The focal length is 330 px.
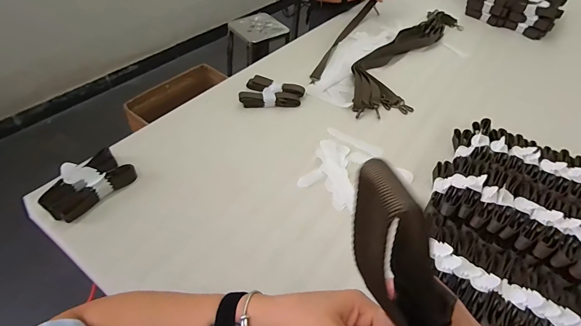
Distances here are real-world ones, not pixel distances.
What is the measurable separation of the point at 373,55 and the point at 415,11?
0.60 metres

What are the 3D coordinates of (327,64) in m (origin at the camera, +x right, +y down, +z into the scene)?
(0.145, -0.385, 1.275)

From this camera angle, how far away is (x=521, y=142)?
37.28 inches

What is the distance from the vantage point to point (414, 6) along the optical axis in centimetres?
172.2

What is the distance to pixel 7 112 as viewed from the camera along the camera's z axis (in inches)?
78.99

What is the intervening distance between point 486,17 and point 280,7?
1562 millimetres

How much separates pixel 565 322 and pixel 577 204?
32.0 cm

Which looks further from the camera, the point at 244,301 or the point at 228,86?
the point at 228,86

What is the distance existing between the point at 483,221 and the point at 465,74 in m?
0.82

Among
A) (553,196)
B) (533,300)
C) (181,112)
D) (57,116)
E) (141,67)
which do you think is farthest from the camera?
(141,67)

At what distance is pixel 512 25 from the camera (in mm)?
1641

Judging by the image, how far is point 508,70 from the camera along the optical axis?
1.36 m

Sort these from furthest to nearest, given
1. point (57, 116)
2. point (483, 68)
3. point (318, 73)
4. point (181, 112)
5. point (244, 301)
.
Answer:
point (57, 116) > point (483, 68) > point (318, 73) > point (181, 112) > point (244, 301)

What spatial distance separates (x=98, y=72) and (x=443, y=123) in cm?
216.8

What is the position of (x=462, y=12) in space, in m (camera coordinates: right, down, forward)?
(0.920, -0.802, 1.736)

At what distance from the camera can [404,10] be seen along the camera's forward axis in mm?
1687

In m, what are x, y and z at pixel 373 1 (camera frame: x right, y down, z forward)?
(0.396, -0.774, 1.554)

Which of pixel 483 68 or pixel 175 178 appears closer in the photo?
pixel 175 178

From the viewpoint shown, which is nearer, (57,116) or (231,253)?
(231,253)

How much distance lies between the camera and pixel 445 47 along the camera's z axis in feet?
4.87

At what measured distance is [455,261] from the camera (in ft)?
2.28

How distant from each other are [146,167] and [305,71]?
67.5 centimetres

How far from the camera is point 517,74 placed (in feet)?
4.38
